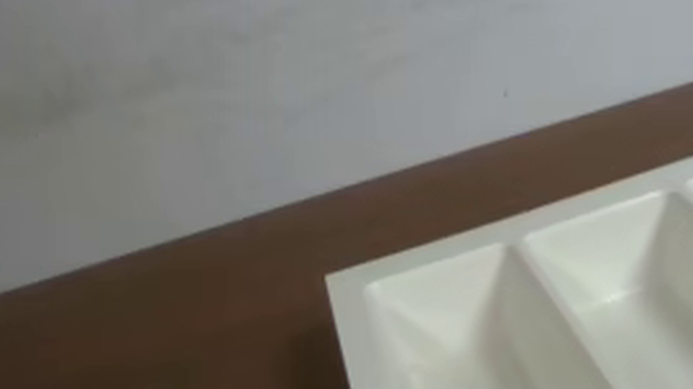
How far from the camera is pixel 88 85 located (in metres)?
0.59

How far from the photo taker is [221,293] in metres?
0.54

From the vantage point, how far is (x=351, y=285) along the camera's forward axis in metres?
0.40

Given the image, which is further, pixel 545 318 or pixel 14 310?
pixel 14 310

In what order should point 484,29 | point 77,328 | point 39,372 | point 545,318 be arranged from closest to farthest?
point 545,318 < point 39,372 < point 77,328 < point 484,29

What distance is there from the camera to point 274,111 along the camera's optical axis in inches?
23.82

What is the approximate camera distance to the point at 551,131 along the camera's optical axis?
61.2cm

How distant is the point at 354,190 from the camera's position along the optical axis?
619 millimetres

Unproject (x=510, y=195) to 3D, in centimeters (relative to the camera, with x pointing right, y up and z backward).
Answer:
(10.7, -0.1, -54.2)

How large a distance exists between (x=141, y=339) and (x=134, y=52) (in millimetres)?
199

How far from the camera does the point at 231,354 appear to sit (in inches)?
18.30

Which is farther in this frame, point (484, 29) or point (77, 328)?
point (484, 29)

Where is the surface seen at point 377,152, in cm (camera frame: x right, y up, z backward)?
(2.3, 3.0, -62.3)

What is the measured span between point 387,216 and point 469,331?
0.18 metres

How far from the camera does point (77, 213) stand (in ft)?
2.04

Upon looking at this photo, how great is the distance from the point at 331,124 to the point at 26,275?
10.23 inches

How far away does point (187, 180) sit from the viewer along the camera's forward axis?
618 mm

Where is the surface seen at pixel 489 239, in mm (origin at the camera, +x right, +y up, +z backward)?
(69, -22, -397)

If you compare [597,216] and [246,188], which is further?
[246,188]

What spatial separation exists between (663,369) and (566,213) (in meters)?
0.09

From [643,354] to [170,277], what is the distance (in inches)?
13.10

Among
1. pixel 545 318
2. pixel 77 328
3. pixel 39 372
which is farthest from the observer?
pixel 77 328

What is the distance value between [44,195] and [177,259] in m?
0.11
